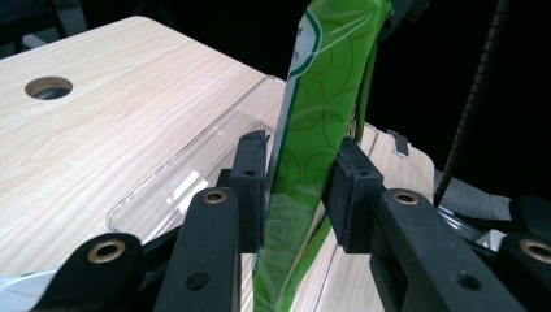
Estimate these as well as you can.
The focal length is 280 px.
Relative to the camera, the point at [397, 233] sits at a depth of 6.5 centimetres.
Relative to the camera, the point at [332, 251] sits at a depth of 30.7 centimetres.
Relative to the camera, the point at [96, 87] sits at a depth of 38.0 centimetres.
